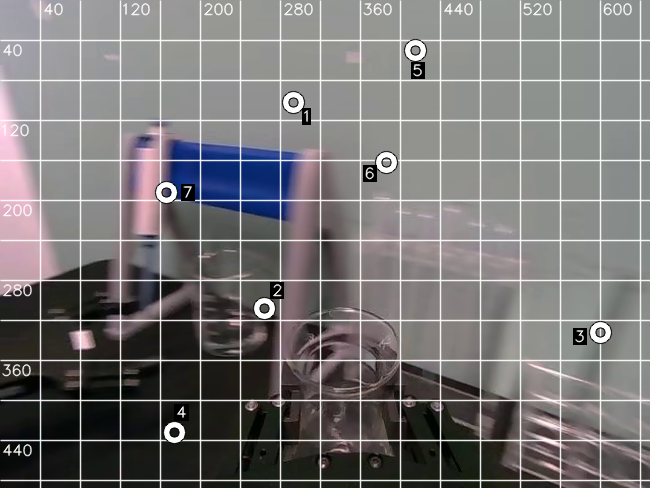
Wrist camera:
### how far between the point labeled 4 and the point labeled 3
43.3 cm

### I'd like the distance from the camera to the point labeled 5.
38.6 cm

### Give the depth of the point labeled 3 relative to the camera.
38.0 cm

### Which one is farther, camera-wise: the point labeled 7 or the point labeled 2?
the point labeled 2

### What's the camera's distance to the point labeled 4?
40.5 cm

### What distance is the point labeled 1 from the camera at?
47.9 cm

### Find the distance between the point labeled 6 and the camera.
44.1 cm

